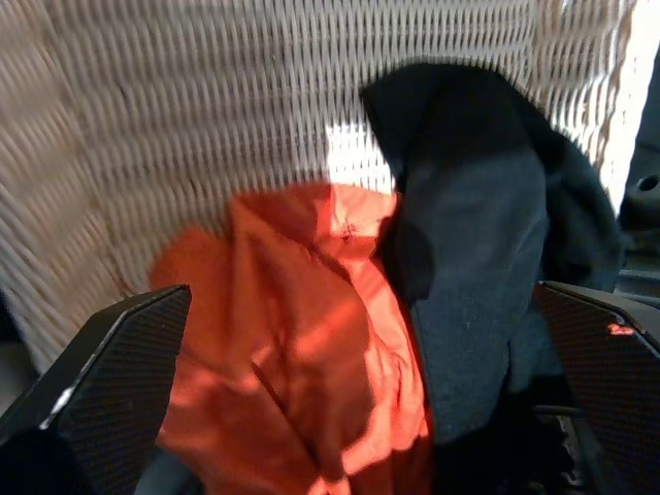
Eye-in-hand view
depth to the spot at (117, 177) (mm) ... 186
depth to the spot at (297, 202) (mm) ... 196
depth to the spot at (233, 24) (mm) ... 175
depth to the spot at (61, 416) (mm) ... 61
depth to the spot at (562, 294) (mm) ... 89
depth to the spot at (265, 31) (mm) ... 178
